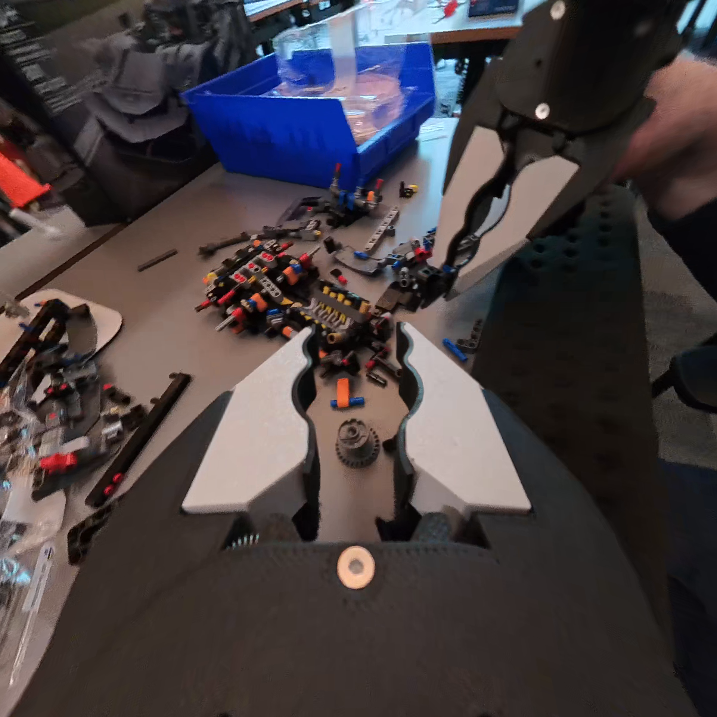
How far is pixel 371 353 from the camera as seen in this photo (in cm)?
24.2

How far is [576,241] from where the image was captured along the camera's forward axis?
25.7 centimetres

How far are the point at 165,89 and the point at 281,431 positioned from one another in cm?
59.4

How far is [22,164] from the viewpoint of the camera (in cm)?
260.7

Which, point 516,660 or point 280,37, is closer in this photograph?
point 516,660

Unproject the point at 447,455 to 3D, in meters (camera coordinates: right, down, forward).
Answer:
(0.022, 0.023, 0.072)

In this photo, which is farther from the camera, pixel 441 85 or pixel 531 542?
pixel 441 85

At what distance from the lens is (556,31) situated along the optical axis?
0.152 meters

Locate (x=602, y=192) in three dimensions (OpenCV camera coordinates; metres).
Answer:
(0.237, -0.162, 0.293)

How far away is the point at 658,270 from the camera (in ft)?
3.991

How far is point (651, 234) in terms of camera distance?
1329 mm

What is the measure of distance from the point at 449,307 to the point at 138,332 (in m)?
0.297

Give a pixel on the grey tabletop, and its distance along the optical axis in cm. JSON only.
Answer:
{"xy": [163, 334], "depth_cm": 29.0}

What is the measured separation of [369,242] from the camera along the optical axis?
0.319m

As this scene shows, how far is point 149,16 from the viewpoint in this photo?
1.280 feet

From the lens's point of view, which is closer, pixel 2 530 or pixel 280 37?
pixel 2 530

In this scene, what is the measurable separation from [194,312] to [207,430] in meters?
0.263

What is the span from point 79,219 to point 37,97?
0.583 ft

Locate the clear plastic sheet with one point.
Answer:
(349, 50)
